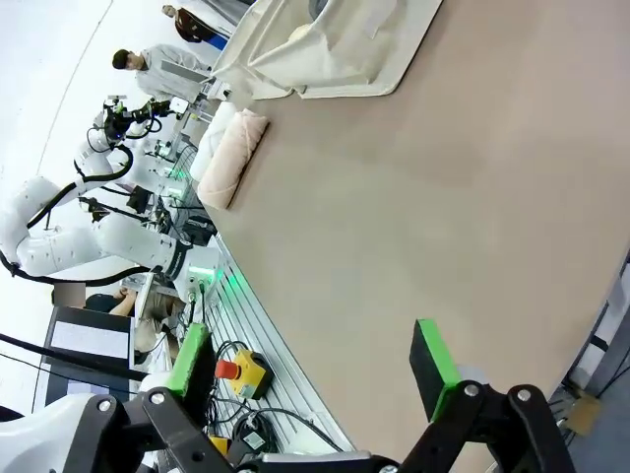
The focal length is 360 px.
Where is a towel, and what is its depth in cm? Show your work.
Position in the image: (234, 153)
Edges: (208, 205), (254, 112)
Size in pixels = √((254 − 208)² + (205 − 112)²) = 104 px
Physical size ≈ 21.6 cm
Depth = focal length × physical size ÷ size in pixels = 360 × 21.6 ÷ 104 = 74.8 cm
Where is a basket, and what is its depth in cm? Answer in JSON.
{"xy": [335, 54], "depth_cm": 35.7}
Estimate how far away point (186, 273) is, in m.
1.034
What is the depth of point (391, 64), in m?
0.394
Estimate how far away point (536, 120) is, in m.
0.234
